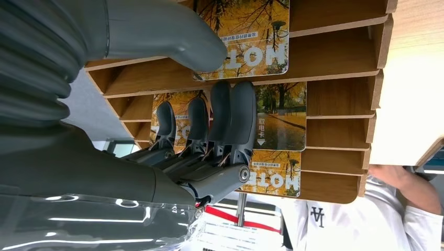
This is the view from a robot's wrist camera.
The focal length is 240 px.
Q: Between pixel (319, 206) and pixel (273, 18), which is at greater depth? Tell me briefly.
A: Pixel (319, 206), by depth.
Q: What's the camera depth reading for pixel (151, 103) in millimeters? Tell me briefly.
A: That's 214 millimeters.
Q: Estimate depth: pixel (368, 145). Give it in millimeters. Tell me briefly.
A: It's about 150 millimeters away.
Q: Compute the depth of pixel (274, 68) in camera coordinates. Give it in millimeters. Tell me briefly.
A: I'd say 123 millimeters.
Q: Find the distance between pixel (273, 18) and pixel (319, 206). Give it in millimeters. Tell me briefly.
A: It's about 995 millimeters.
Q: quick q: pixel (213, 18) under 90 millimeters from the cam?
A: No.
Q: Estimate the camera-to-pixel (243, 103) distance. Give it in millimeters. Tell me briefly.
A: It's 141 millimeters away.
